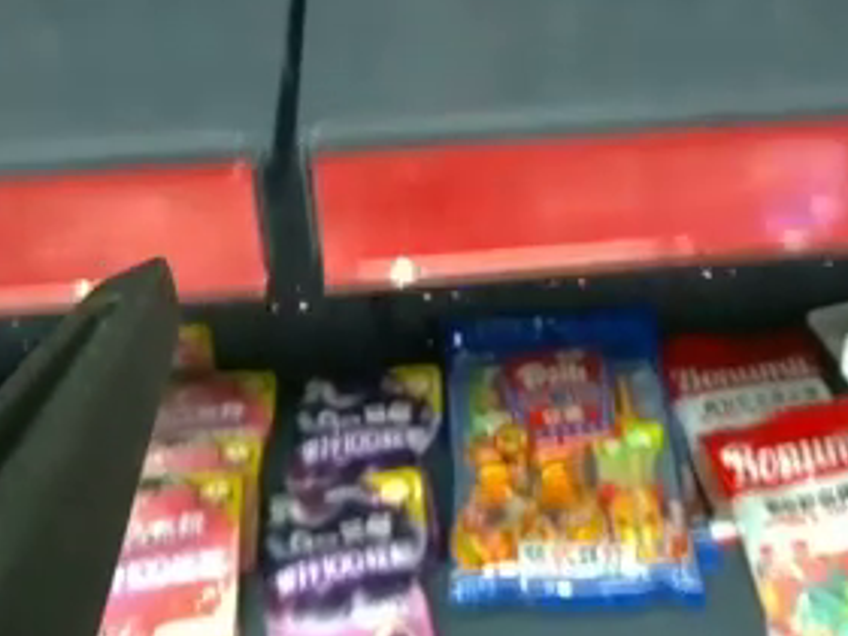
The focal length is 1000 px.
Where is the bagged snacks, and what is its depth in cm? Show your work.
Position in the image: (555, 464)
Edges: (455, 458), (676, 458)
Apparent span = 676 − 455 = 221 px
Actual span ≈ 15.2 cm
Depth = focal length × actual span ÷ apparent span = 1000 × 15.2 ÷ 221 = 68.8 cm
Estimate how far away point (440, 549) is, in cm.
66.5
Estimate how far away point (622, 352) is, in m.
0.744
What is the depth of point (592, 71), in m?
0.327
